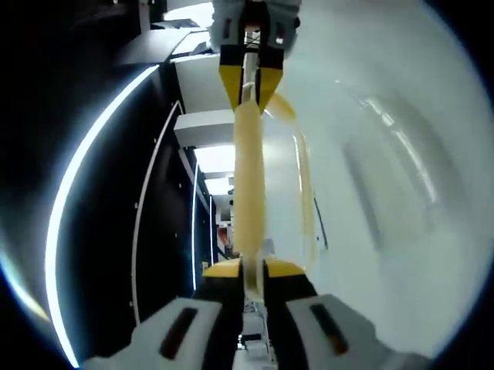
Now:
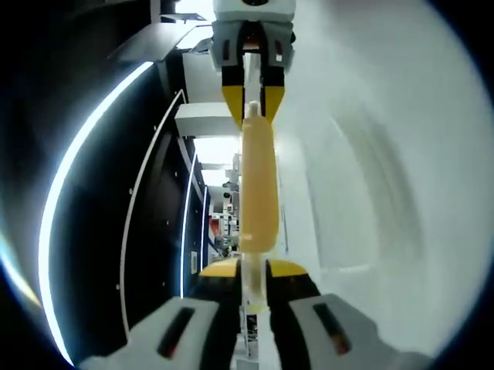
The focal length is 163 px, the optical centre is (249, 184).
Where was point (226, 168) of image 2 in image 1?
[229, 175]
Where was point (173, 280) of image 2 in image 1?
[185, 292]
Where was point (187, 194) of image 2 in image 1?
[192, 205]
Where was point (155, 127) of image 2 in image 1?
[155, 139]
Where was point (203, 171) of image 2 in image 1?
[206, 181]
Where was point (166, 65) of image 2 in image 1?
[160, 78]
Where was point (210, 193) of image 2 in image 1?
[215, 202]
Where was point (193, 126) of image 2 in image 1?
[192, 136]
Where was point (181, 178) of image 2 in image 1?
[185, 189]
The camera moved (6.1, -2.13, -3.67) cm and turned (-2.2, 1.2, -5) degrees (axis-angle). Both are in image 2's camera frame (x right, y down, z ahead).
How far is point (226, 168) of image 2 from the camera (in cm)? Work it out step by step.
Same point in image 1: (229, 175)
Lens distortion: small
Without the rotation = (229, 175) rotated by (2.2, -1.2, 5) degrees = (227, 167)
Disparity in x = 227 - 226 = 1 px, too small to triangulate
Estimated depth ≈ 581.3 cm
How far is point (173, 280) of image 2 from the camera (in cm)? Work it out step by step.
Same point in image 1: (185, 292)
Lens distortion: too large to triangulate
Estimated depth ≈ 372.2 cm
